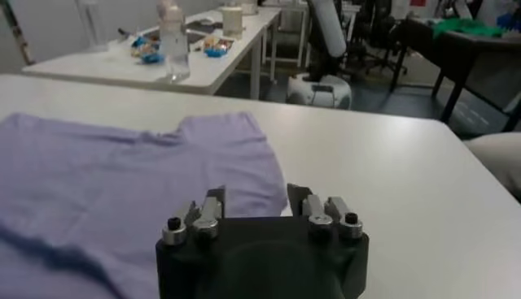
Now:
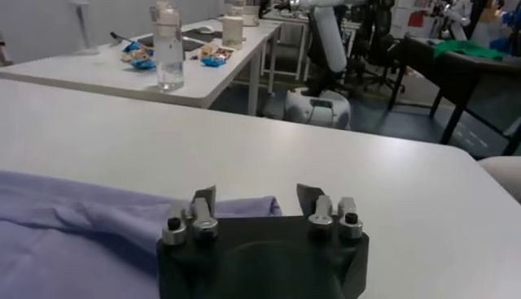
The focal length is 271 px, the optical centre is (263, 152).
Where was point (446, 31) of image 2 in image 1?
[450, 9]
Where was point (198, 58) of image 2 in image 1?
[201, 50]
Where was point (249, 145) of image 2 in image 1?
[250, 124]
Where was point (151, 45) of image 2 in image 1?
[157, 39]
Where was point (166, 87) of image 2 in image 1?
[174, 78]
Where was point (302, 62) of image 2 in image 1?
[303, 48]
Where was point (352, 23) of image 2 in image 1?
[352, 6]
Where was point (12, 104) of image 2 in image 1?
[44, 98]
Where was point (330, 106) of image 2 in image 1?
[331, 91]
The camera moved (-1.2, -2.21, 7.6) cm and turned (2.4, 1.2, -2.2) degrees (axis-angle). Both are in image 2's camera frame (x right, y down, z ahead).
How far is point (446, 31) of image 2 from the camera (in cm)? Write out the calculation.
In image 1: (450, 9)
Lens distortion: small
Without the rotation = (450, 9) rotated by (-2.4, -1.2, 2.2) degrees = (443, 32)
Parallax in x = 443 - 446 = -3 px, too small to triangulate
Depth ≈ 479.7 cm
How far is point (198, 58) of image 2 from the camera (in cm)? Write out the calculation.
In image 1: (201, 50)
Lens distortion: small
Without the rotation = (201, 50) rotated by (-2.4, -1.2, 2.2) degrees = (200, 60)
Parallax in x = 200 - 198 = 2 px, too small to triangulate
Depth ≈ 103.0 cm
